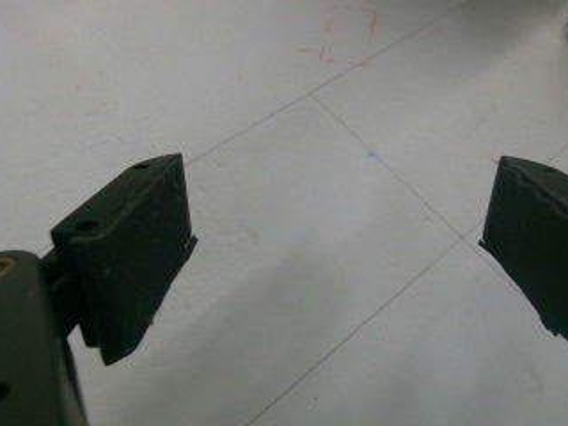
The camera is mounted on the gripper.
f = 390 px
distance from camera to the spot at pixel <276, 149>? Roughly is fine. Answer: approx. 16 cm
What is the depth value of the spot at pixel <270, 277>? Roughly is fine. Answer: approx. 14 cm
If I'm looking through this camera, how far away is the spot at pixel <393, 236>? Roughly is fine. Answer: approx. 14 cm
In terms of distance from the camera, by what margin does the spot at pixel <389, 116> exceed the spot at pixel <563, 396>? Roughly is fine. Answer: approx. 6 cm
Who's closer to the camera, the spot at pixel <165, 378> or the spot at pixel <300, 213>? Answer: the spot at pixel <165, 378>
